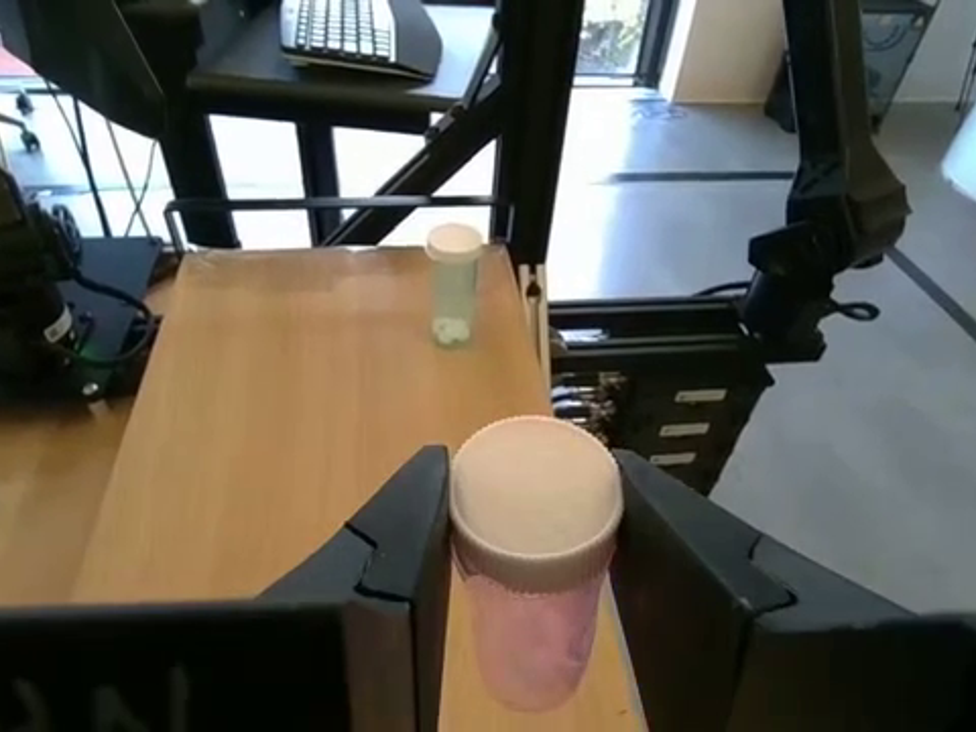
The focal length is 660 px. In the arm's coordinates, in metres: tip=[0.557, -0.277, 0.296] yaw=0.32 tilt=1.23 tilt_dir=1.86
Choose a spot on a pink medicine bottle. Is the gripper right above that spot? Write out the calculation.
Pink medicine bottle: pixel (531, 550)
Where the gripper would land: (538, 487)
Gap right in the picture ~ -0.002 m
Gap up in the picture ~ -0.016 m
Picture right, in the arm's axes = (cos(yaw), sin(yaw)) = (cos(0.32), sin(0.32)) = (0.949, 0.315)
Picture up, in the arm's axes = (-sin(yaw), cos(yaw)) = (-0.315, 0.949)
Move = gap right * picture right + gap up * picture up = -0.002 * (0.949, 0.315) + (-0.016) * (-0.315, 0.949) = (0.003, -0.016) m
Target = tip + move = (0.557, -0.277) + (0.003, -0.016) = (0.560, -0.293) m
Distance to move = sqrt(0.003**2 + (-0.016)**2) = 0.016 m
Lined up (within 0.02 m)? 0.016 < 0.02, so yes
